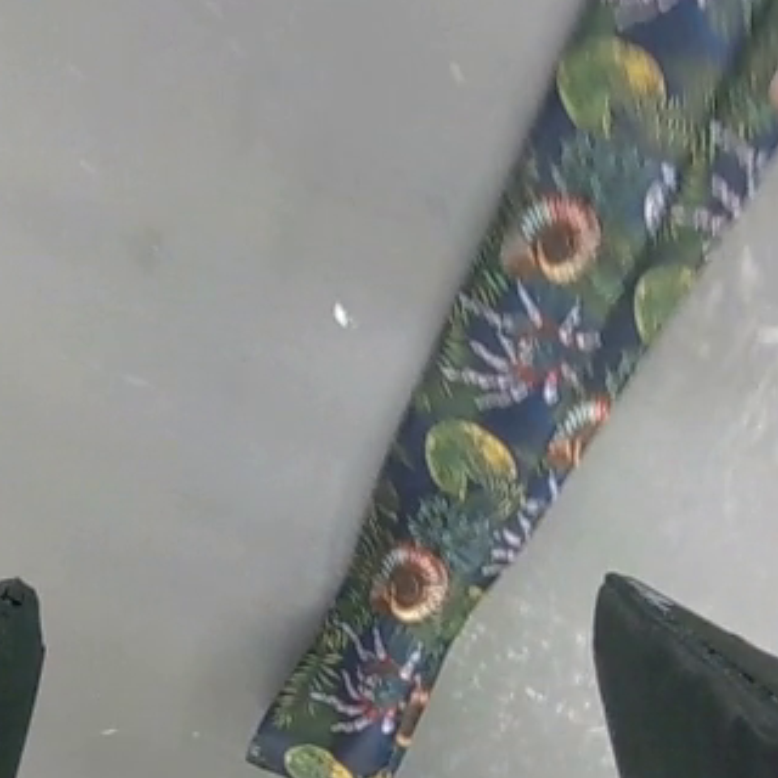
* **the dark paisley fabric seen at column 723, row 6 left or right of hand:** right
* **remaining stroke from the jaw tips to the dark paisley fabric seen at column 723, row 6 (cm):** 13
